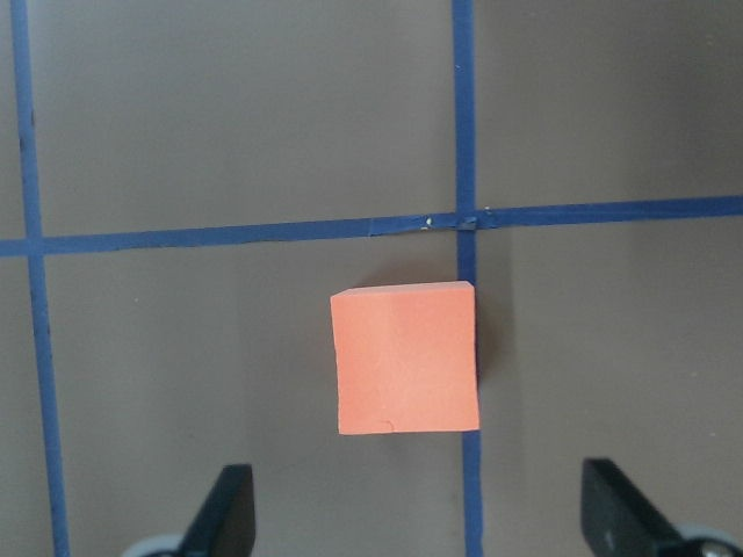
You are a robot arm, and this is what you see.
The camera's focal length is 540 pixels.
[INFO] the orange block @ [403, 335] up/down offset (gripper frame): 1 inch up
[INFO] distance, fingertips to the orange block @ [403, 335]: 3 inches
